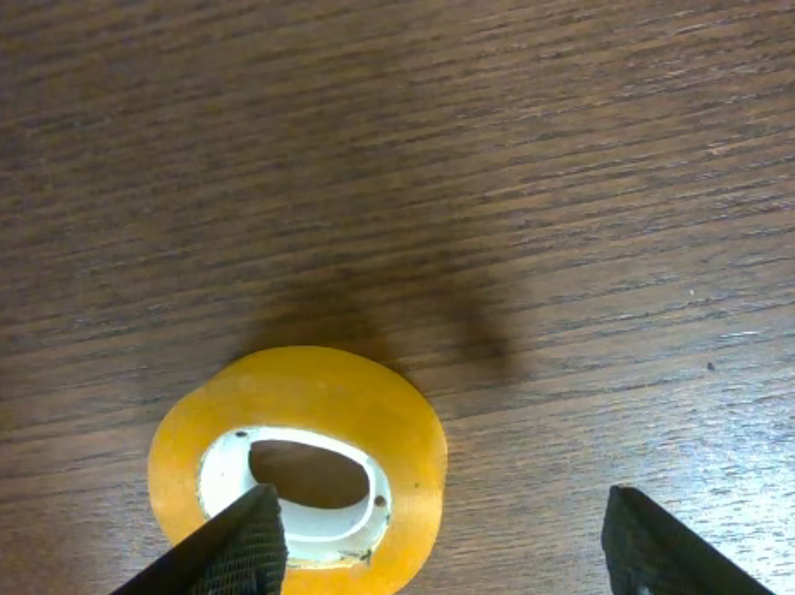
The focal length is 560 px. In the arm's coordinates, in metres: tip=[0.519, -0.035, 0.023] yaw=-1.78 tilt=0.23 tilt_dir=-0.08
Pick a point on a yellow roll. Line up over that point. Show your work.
Yellow roll: at (305, 387)
Spot straight below the gripper: (450, 454)
Error right in the image ≈ -0.027 m
Error up in the image ≈ 0.017 m
Image right, in the arm's axes = (cos(yaw), sin(yaw)) = (cos(-1.78), sin(-1.78)) = (-0.208, -0.978)
Image up, in the arm's axes = (-sin(yaw), cos(yaw)) = (0.978, -0.208)
Move = error right * image right + error up * image up = -0.027 * (-0.208, -0.978) + 0.017 * (0.978, -0.208) = (0.022, 0.023) m
New position = tip + move = (0.519, -0.035) + (0.022, 0.023) = (0.541, -0.012) m
Length of the move = sqrt(0.022^2 + 0.023^2) = 0.032 m
Lined up already (within 0.02 m)? 0.032 >= 0.02, so no
